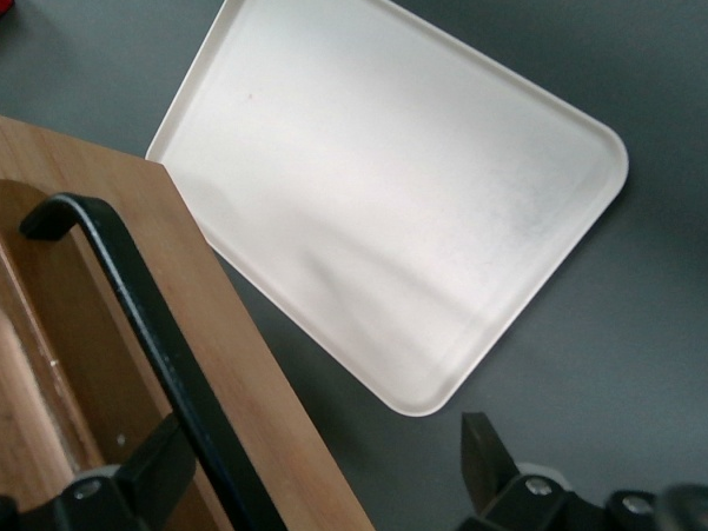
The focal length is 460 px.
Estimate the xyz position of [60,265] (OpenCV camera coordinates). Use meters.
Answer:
(-0.112, 0.000, 0.171)

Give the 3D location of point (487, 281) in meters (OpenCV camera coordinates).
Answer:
(0.106, 0.013, 0.361)

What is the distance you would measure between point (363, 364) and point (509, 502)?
1.021 ft

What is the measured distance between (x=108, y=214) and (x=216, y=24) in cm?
35.9

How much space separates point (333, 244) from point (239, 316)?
0.182 m

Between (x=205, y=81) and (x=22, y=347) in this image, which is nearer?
(x=22, y=347)

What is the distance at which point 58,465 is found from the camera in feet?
0.457

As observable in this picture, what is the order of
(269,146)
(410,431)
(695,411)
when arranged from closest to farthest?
(695,411), (410,431), (269,146)

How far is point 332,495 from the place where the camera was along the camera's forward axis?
20.2cm

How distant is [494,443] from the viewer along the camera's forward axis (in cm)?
11.9

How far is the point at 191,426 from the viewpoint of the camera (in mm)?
126

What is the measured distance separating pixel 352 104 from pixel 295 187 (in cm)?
9.0

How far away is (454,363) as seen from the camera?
1.224 feet

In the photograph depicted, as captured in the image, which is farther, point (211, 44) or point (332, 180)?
point (211, 44)

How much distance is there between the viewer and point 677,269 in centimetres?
31.8

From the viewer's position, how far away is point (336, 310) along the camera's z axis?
1.338 feet

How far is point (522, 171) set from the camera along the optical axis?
0.349 metres

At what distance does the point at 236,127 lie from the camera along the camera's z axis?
1.436 feet

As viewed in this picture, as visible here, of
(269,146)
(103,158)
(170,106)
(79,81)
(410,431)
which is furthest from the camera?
(79,81)

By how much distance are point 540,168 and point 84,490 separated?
1.120 ft

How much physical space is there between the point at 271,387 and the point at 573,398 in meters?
0.246

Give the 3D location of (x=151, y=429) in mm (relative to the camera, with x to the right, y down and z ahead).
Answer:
(-73, 59, 162)

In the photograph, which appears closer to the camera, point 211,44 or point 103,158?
point 103,158
